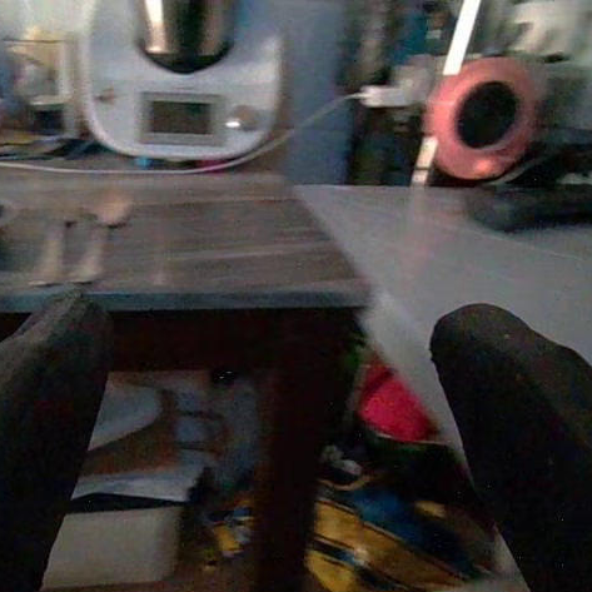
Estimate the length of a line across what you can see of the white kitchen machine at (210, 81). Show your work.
True size ≈ 30.4 cm
Edges: (81, 81), (284, 81)
Size in pixels = 284 - 81 = 203 px
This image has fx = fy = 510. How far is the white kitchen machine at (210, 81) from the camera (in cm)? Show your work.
Depth = focal length · true size / size in pixels = 510 · 30.4 / 203 = 76.4 cm
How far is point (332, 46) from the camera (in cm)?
102.3
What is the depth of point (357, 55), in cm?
101.2
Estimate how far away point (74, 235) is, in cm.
49.2
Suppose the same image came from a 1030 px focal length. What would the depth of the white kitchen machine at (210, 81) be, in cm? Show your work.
Depth = focal length · true size / size in pixels = 1030 · 30.4 / 203 = 154.2 cm
